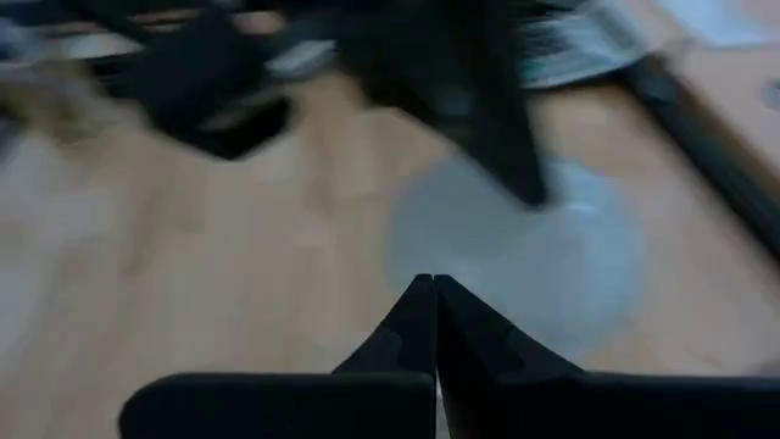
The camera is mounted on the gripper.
1. How far forward of the tool tip is the bulb at (536, 257), along the tool axis? Measure in metres. Number only.
0.200
2. Side of the bulb at (536, 257) with respect to the end effector: left or right?
right
